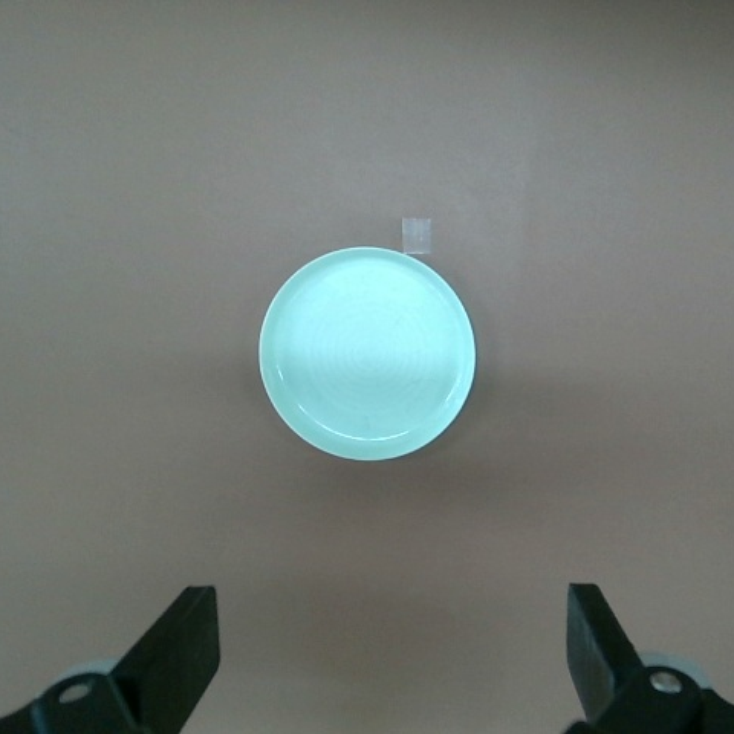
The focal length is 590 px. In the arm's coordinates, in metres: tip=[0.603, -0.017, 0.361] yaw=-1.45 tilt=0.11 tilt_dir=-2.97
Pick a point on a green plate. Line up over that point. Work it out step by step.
Green plate: at (367, 350)
Where the gripper would land: (415, 364)
Gap right in the picture: about -0.042 m
Gap up in the picture: about 0.012 m
Picture right, in the arm's axes = (cos(yaw), sin(yaw)) = (cos(-1.45), sin(-1.45)) = (0.121, -0.993)
Picture up, in the arm's axes = (-sin(yaw), cos(yaw)) = (0.993, 0.121)
Move = gap right * picture right + gap up * picture up = -0.042 * (0.121, -0.993) + 0.012 * (0.993, 0.121) = (0.007, 0.043) m
Goal = tip + move = (0.603, -0.017) + (0.007, 0.043) = (0.610, 0.026) m
Distance to move = sqrt(0.007^2 + 0.043^2) = 0.044 m
Lined up before moving (within 0.02 m)? 0.044 >= 0.02, so no
